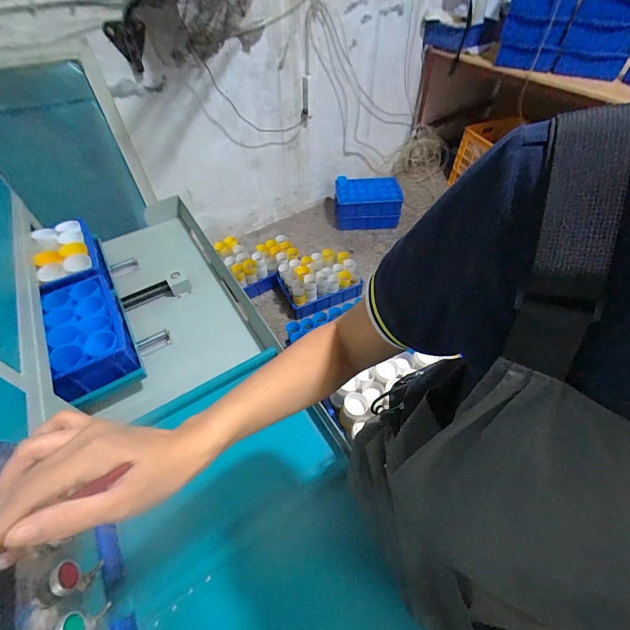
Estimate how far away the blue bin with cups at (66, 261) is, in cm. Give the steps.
Edge pixels: (61, 222), (75, 282)
Real size: about 16.8 cm
Apparent size = sqrt((75 - 61)^2 + (282 - 222)^2) = 62 px
Focal length: about 320 px
Depth = focal length * real size / apparent size = 320 * 16.8 / 62 = 86.7 cm
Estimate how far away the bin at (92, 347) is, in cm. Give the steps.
Edge pixels: (64, 285), (102, 396)
Real size: about 27.5 cm
Apparent size = sqrt((102 - 64)^2 + (396 - 285)^2) = 117 px
Depth = focal length * real size / apparent size = 320 * 27.5 / 117 = 75.2 cm
